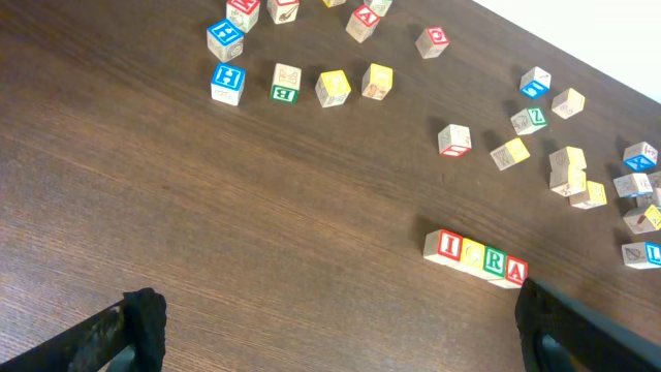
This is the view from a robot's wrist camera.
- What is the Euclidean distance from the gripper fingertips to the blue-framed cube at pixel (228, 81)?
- 13 inches
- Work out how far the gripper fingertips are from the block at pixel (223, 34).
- 15 inches
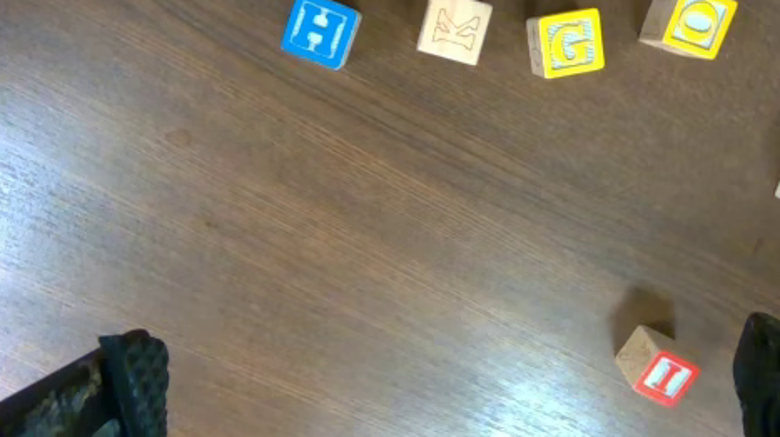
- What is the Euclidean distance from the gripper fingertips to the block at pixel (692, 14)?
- 10 inches
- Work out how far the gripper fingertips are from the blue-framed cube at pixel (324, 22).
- 8 inches
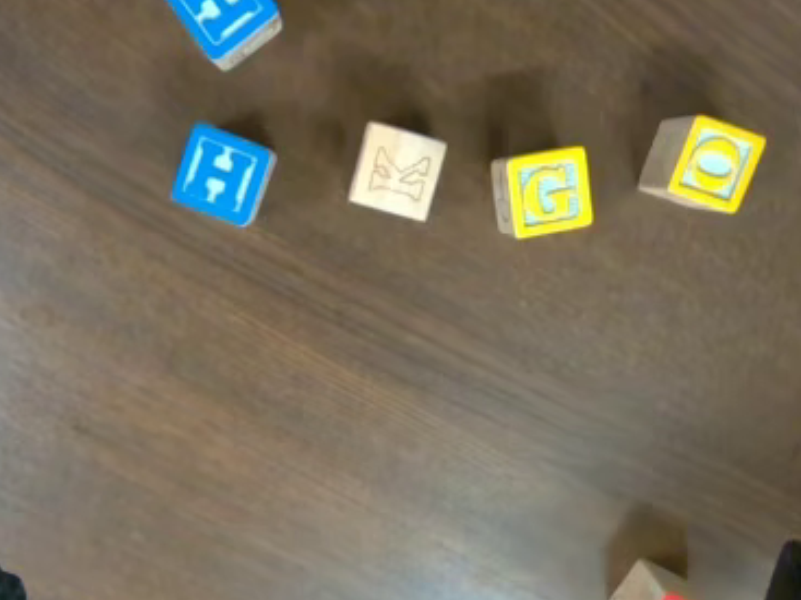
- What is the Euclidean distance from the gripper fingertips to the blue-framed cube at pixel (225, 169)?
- 8 inches
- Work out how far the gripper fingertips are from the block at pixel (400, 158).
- 8 inches
